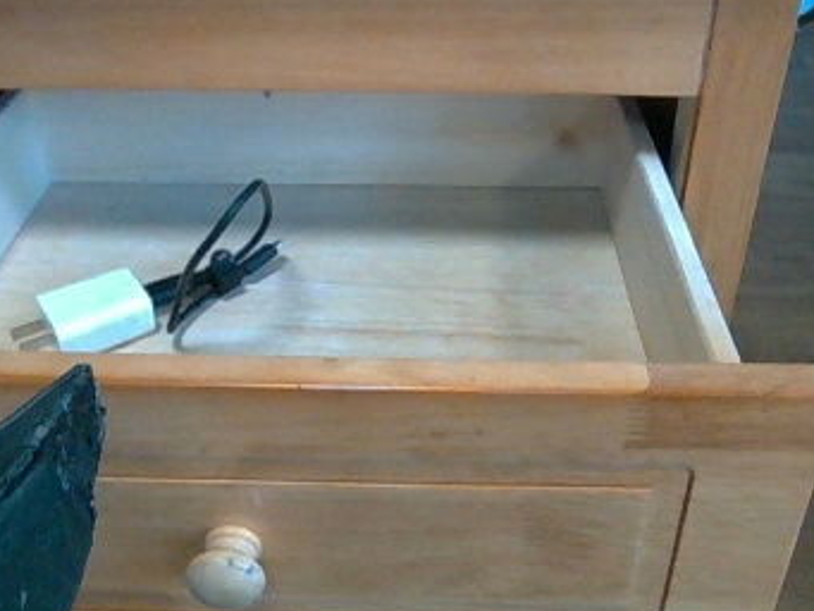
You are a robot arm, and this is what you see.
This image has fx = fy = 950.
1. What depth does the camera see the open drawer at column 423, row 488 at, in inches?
11.8 in.
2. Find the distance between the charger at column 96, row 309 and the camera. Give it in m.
0.443 m.
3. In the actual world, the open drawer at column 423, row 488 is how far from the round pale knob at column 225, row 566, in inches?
2.6 in.
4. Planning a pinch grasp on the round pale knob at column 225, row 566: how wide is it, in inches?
0.9 in.
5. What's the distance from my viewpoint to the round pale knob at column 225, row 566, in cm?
29.8 cm.
